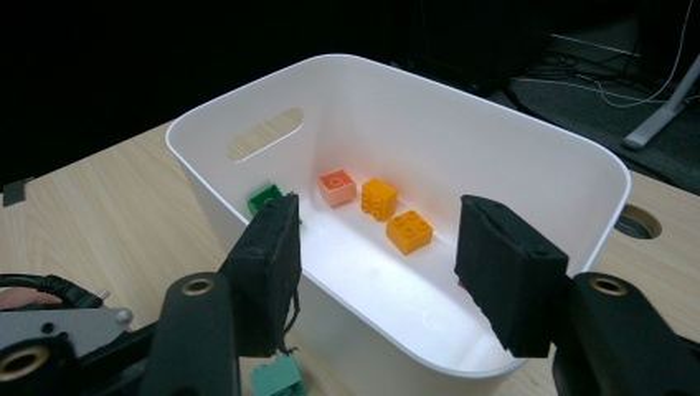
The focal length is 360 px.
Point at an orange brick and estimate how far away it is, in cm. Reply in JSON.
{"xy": [410, 230], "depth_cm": 33.0}
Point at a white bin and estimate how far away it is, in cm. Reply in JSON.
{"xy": [506, 165], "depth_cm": 26.8}
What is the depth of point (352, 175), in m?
0.393
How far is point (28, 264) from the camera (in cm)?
35.2
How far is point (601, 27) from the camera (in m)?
1.956
